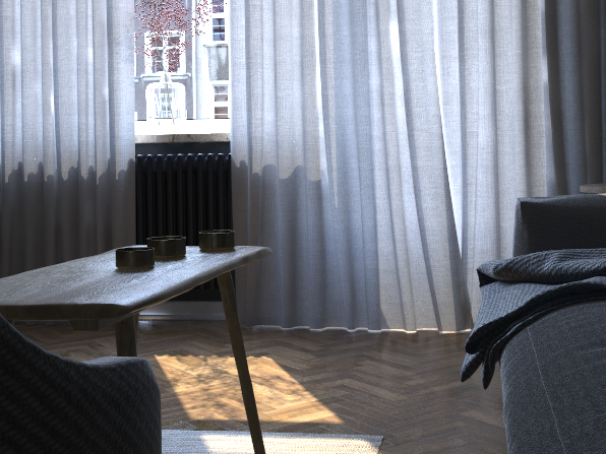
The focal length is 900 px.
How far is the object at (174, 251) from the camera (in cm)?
164.8
